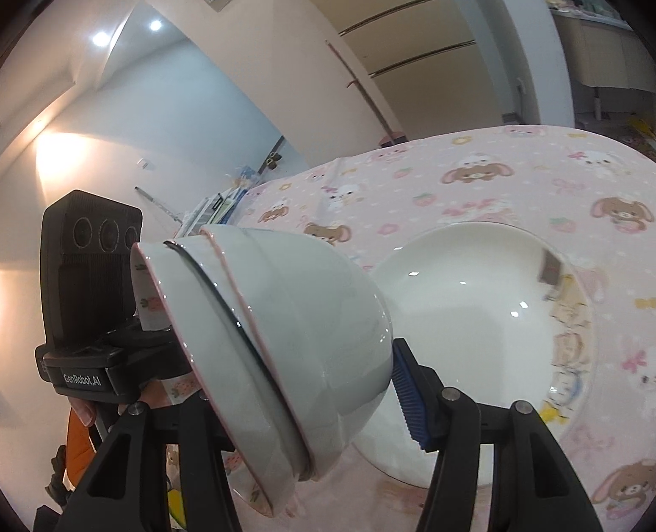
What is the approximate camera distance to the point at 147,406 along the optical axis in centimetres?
6.3

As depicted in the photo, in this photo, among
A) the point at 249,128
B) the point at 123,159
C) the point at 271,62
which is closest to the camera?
the point at 271,62

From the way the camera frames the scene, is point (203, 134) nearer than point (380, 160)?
No

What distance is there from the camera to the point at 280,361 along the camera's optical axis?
0.213ft

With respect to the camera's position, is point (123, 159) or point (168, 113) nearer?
point (123, 159)

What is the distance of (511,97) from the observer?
1.084 m

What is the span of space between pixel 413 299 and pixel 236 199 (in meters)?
0.571

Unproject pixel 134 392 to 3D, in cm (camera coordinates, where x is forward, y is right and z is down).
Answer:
(6.5, -6.9, 4.4)

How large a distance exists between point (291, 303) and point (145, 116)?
307.5 centimetres

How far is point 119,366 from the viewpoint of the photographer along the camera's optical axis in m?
0.062

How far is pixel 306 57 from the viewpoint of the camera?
3.989ft

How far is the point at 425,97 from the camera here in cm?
93.6

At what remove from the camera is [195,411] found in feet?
0.212

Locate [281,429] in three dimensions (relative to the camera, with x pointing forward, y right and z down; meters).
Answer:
(0.063, -0.013, 0.047)

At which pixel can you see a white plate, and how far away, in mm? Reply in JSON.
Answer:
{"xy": [490, 311], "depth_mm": 183}

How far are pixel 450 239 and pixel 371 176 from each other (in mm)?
241

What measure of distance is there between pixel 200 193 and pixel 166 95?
132.2cm

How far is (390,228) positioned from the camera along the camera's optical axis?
12.51 inches
